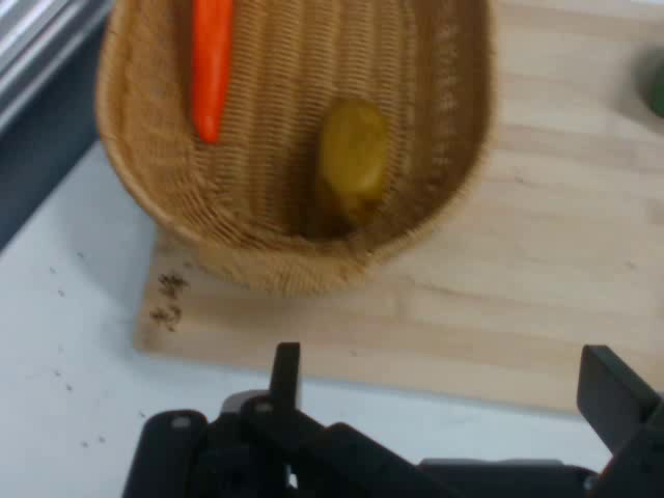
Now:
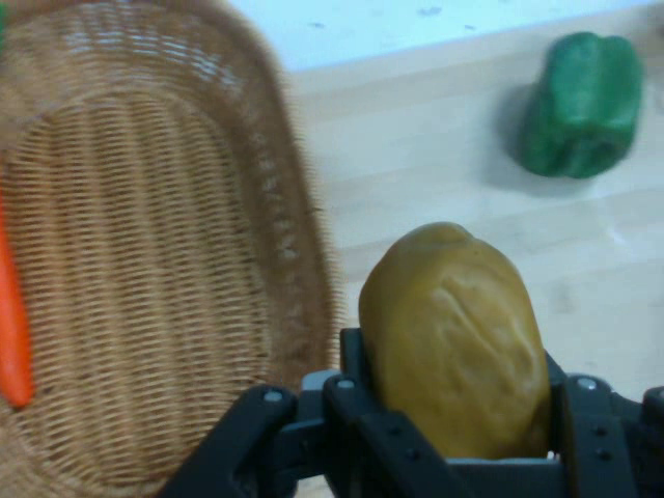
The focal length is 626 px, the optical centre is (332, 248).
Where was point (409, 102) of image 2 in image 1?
[567, 32]
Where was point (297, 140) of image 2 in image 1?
[488, 4]
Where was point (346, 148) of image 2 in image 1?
[506, 50]
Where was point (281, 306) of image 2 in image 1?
[426, 140]
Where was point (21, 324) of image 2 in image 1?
[227, 82]
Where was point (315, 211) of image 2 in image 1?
[490, 55]
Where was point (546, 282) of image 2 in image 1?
[645, 197]
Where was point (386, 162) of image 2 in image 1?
[536, 70]
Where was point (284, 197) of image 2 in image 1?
[457, 53]
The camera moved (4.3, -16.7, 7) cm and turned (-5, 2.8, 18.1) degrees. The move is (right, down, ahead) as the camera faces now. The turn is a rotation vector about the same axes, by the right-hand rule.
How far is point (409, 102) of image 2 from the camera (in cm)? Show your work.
Same point in image 1: (567, 32)
Lens distortion: small
Without the rotation = (567, 32) rotated by (5, -2.8, -18.1) degrees = (453, -87)
Disparity in y = -87 − 102 = -189 px
Pixels from centre = -87 − 248 = -335 px
Depth = (focal length × move down − pixels from centre × move ahead) / disparity = (626 × (-16.7) − (-335) × 7) / (-189) = (-10454.2 − (-2345)) / (-189) = -8109.2 / (-189) = 42.9 cm
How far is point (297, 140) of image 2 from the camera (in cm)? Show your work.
Same point in image 1: (488, 4)
Lens distortion: small
Without the rotation = (488, 4) rotated by (5, -2.8, -18.1) degrees = (368, -92)
Disparity in y = -92 − 140 = -232 px
Pixels from centre = -92 − 248 = -340 px
Depth = (focal length × move down − pixels from centre × move ahead) / disparity = (626 × (-16.7) − (-340) × 7) / (-232) = (-10454.2 − (-2380)) / (-232) = -8074.2 / (-232) = 34.8 cm
